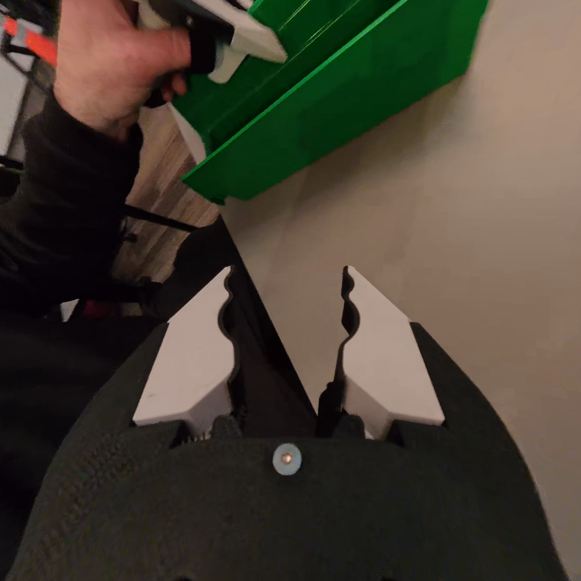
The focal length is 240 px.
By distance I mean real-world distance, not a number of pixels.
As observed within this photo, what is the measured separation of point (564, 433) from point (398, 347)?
0.671ft

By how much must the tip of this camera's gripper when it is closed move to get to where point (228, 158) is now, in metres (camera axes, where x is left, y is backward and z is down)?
(0.062, -0.088, -0.115)

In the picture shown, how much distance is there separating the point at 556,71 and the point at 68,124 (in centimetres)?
39.9

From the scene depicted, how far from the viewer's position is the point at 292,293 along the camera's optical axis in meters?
0.301

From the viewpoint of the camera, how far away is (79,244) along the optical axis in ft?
1.021

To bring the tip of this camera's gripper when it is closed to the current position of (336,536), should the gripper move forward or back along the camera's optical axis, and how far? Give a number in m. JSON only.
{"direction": "back", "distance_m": 0.112}

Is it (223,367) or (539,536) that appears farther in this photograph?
(223,367)

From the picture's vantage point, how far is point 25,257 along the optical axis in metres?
0.297

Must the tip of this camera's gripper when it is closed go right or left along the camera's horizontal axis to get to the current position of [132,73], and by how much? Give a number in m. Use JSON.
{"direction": "left", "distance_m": 0.132}

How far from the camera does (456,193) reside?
0.706 ft

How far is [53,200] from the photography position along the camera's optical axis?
0.836ft

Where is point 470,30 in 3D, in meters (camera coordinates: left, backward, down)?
(-0.129, -0.175, -0.187)

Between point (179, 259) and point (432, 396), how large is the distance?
1.449ft

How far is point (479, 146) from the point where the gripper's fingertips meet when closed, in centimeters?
20.1

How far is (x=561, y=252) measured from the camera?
0.588ft

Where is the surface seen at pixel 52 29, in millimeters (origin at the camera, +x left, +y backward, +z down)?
(1379, -1411, -1509)

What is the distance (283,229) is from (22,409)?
0.314m

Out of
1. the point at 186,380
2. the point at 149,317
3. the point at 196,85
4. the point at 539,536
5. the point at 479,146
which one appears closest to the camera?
the point at 539,536

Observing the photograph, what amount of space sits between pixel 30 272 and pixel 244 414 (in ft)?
1.088

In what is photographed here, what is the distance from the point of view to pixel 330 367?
0.270m

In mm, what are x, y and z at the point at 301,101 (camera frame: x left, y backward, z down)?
(-9, -198, -154)

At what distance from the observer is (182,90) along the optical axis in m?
0.252

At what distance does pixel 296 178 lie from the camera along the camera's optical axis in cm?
30.4

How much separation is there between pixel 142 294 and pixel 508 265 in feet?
1.749

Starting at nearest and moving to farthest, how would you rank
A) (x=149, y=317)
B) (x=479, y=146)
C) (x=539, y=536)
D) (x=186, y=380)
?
(x=539, y=536)
(x=186, y=380)
(x=479, y=146)
(x=149, y=317)

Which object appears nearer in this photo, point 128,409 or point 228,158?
point 128,409
